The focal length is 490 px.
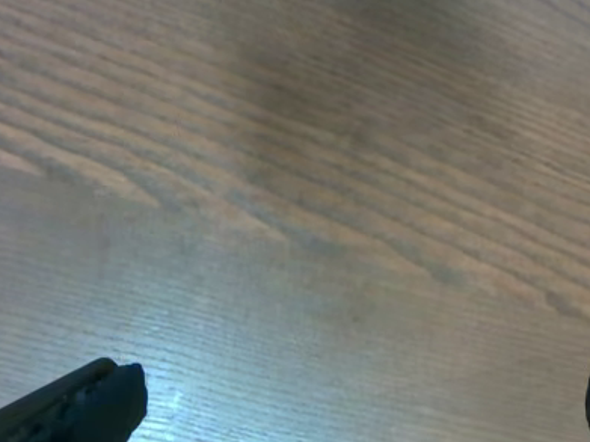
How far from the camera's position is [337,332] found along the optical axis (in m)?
0.29

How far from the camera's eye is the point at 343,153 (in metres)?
0.29

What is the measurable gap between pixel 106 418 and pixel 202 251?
0.645 ft

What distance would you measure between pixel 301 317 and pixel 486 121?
16.8cm

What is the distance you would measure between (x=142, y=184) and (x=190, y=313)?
7.5 cm

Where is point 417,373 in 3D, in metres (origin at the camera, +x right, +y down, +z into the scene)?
(0.074, 0.092, 0.289)

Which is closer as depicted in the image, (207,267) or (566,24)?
(207,267)

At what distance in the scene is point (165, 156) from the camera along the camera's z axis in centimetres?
28.3

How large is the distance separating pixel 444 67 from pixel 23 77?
23.5cm

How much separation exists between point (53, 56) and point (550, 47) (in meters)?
0.30

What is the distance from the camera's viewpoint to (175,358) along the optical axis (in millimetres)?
280

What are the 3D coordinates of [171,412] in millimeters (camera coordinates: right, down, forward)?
(-66, 104, 279)

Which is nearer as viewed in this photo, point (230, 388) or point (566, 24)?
point (230, 388)

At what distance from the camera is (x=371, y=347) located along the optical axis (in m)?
0.29

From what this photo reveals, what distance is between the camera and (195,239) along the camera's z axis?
28.2cm

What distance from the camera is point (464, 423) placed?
0.954 ft

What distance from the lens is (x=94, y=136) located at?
28.0 cm

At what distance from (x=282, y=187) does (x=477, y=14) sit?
16.8 centimetres

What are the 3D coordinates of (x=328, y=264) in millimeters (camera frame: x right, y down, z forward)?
(20, 26, 287)

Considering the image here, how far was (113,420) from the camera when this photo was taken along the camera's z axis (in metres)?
0.09
